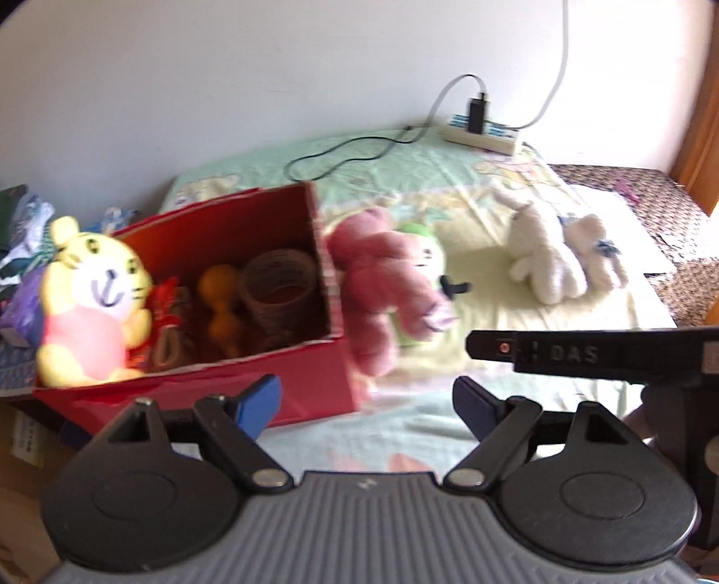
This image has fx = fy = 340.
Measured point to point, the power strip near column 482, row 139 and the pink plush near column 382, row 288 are 0.496 m apart.
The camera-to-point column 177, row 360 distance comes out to 0.279 m.
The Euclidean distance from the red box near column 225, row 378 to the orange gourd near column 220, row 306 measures 0.156 m.
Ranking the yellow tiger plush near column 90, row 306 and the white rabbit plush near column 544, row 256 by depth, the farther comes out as the white rabbit plush.
